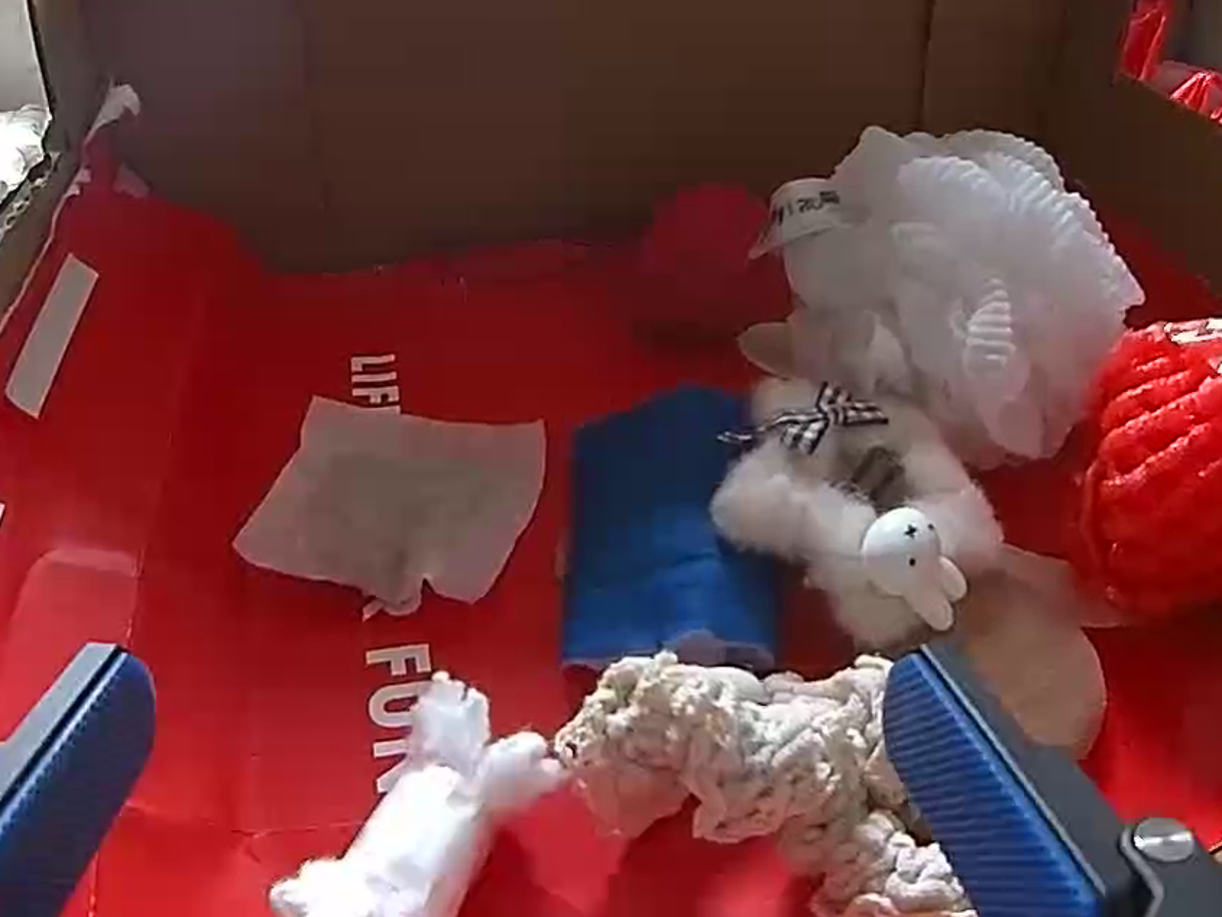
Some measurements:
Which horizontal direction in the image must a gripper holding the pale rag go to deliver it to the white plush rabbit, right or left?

right

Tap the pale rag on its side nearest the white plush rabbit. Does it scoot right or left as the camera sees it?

left

